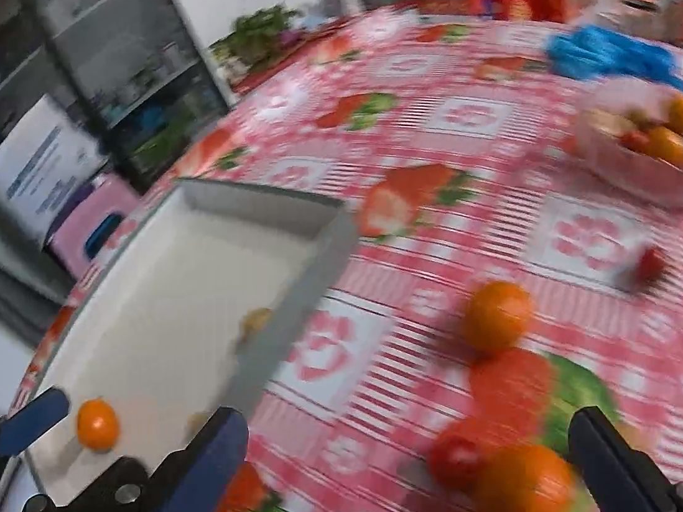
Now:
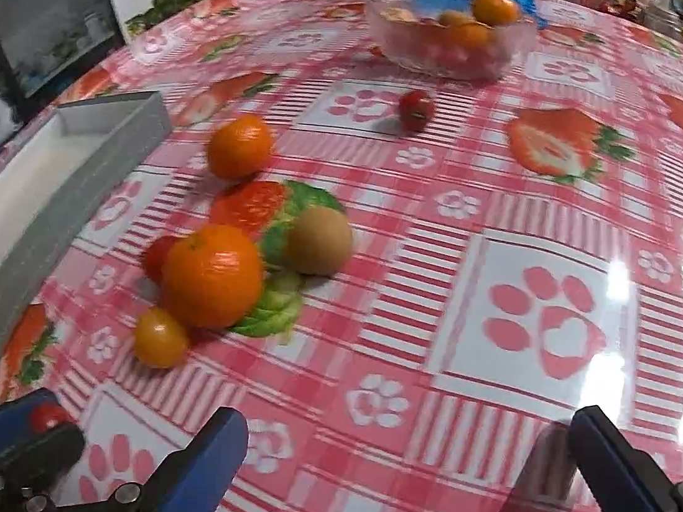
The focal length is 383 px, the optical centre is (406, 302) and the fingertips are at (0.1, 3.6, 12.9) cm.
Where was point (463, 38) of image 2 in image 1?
[671, 158]
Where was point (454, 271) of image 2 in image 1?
out of view
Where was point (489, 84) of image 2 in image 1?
out of view
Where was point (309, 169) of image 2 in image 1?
[566, 339]
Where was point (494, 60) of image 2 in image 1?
out of view
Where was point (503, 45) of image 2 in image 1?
out of view
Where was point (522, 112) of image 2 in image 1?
out of view
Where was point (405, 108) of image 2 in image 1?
[649, 269]
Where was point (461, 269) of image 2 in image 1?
out of view
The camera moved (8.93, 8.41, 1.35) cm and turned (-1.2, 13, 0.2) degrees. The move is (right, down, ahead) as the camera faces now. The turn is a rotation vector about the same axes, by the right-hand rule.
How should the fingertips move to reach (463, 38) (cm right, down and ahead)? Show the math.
Match in image 1: (671, 158)
Lens distortion: too large to triangulate
Depth by eye ≈ 19.5 cm
Right of the camera ≈ 3.5 cm
Down from the camera ≈ -16.4 cm
Offset = (right, down, depth) - fingertips = (3.5, -16.4, 19.5) - (0.1, 3.6, 12.9) = (3.4, -20.0, 6.6) cm
Between the fingers? no
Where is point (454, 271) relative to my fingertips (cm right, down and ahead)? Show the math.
Match in image 1: out of view, so can't triangulate
Depth by eye ≈ 14.8 cm
Right of the camera = (x - centre x) * depth / focal length = (454 - 406) * 14.8 / 383 = 1.9 cm
Down from the camera = (y - centre y) * depth / focal length = (271 - 302) * 14.8 / 383 = -1.2 cm
Offset = (right, down, depth) - fingertips = (1.9, -1.2, 14.8) - (0.1, 3.6, 12.9) = (1.8, -4.8, 1.9) cm
Between the fingers? no
